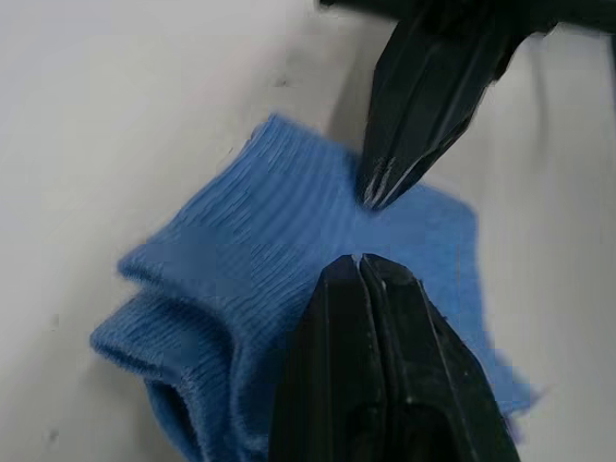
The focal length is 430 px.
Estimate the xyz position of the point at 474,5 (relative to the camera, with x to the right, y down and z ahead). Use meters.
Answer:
(0.048, -0.065, 0.123)

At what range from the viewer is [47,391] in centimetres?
10.9

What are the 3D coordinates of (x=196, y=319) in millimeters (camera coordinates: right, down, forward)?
(-23, 18, 90)

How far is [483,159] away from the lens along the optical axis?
0.594 ft

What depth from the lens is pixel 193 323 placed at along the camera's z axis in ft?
0.293

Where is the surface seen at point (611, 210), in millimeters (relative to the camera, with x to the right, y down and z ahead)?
(130, -9, 181)

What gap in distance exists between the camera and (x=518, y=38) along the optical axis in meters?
0.127

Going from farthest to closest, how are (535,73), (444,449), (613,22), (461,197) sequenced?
(535,73)
(461,197)
(613,22)
(444,449)

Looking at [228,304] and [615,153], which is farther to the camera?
[615,153]

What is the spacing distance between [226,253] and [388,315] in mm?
48

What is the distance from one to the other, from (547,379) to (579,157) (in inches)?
4.44

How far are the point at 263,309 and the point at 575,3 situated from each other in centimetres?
11.8

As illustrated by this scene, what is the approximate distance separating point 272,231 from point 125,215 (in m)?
0.053

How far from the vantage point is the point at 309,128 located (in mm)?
170

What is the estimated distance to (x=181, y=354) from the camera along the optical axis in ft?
0.275

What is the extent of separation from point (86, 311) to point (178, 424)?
4.3cm

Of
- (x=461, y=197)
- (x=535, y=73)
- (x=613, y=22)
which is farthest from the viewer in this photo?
(x=535, y=73)

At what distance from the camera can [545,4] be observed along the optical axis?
0.389 ft

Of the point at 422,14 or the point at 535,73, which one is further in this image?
the point at 535,73

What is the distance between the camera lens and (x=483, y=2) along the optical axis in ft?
0.402

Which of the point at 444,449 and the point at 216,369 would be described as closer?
the point at 444,449

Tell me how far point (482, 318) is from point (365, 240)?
0.044m

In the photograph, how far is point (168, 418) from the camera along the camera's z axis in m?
0.099
